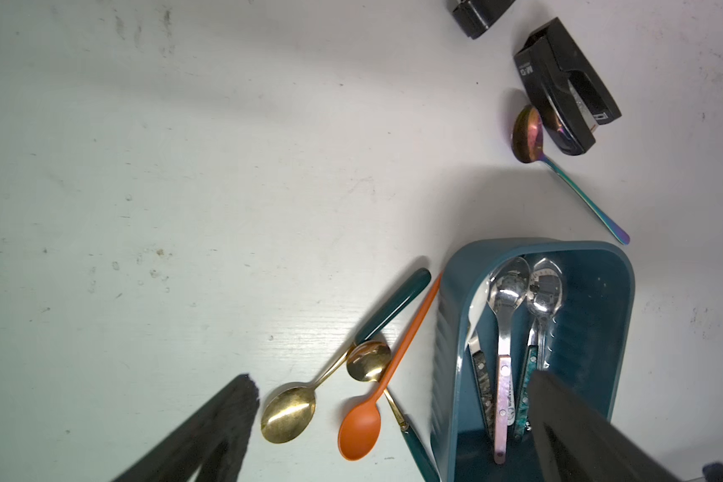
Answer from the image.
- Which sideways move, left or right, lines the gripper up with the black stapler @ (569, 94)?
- right
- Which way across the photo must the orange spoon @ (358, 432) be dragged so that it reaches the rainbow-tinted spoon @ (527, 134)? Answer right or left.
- right
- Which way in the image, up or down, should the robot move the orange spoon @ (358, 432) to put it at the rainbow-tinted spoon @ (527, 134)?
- up
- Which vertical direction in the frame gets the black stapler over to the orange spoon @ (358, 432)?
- down
